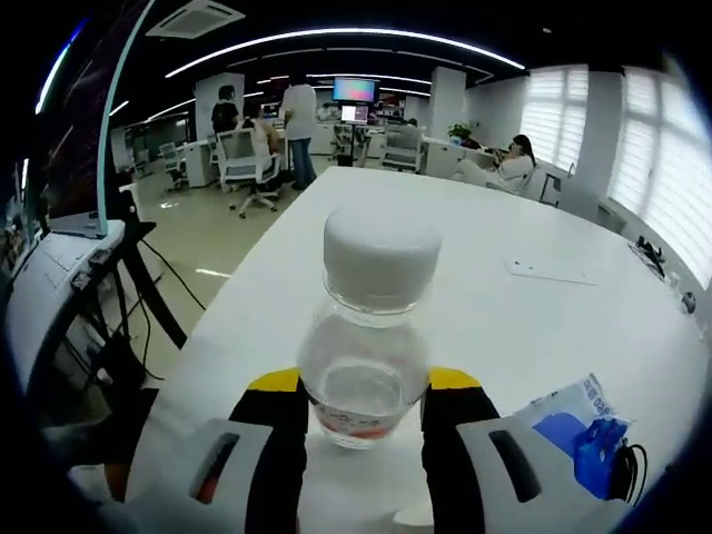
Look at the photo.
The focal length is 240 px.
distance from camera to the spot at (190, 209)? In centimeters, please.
230.3
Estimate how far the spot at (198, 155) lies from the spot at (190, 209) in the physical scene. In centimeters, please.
86.9
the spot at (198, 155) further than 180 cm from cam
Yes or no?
Yes
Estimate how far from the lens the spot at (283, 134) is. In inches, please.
93.9
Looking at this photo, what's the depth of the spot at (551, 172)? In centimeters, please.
216.1
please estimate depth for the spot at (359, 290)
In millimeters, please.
61
